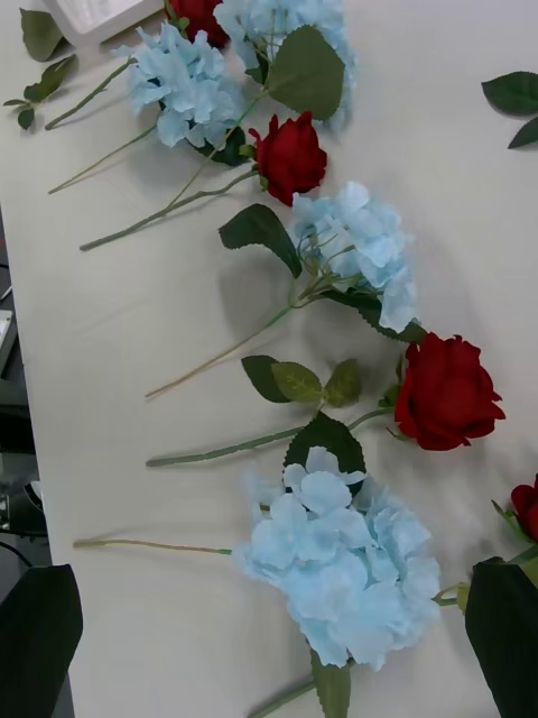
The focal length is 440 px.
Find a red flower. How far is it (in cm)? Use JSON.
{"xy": [446, 392], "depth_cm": 31.6}
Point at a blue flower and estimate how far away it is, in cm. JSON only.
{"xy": [341, 560], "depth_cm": 25.5}
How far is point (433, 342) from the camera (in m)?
0.336
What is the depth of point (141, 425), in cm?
43.8
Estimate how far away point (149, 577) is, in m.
0.385
